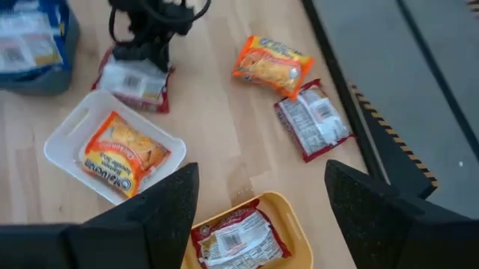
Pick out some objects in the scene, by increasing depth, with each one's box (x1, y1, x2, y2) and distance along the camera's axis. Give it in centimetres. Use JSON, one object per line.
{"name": "red and white packet", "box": [191, 200, 291, 269], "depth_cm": 40.4}
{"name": "white plastic container", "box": [44, 91, 186, 205], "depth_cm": 40.9}
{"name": "orange snack packet", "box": [83, 111, 171, 198], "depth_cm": 41.5}
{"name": "yellow plastic container", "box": [182, 192, 314, 269], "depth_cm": 44.1}
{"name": "red and white packet", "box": [91, 48, 174, 114], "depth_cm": 46.7}
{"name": "red and white packet", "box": [274, 79, 353, 163], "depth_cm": 47.6}
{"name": "orange snack packet", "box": [232, 36, 314, 100], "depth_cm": 49.4}

